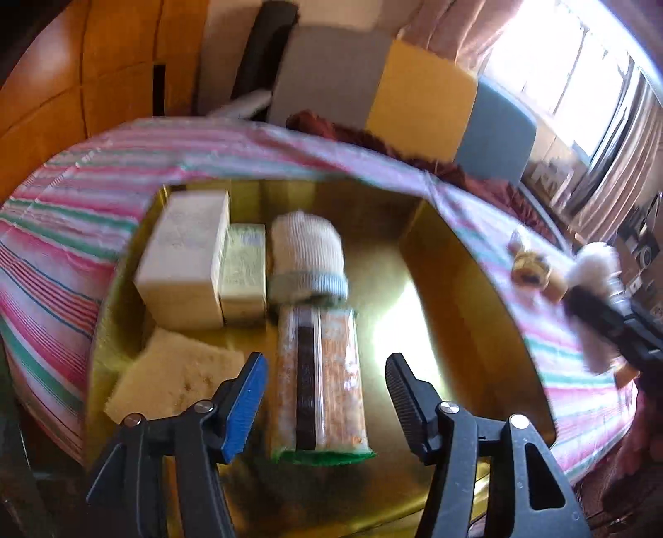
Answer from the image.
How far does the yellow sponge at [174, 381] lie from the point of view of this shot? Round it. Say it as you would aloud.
four inches
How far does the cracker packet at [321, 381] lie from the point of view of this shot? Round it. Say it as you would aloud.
five inches
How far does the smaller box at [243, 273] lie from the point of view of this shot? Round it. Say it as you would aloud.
six inches
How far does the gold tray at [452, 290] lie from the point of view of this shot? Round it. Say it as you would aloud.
nine inches
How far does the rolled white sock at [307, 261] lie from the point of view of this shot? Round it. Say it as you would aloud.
seven inches
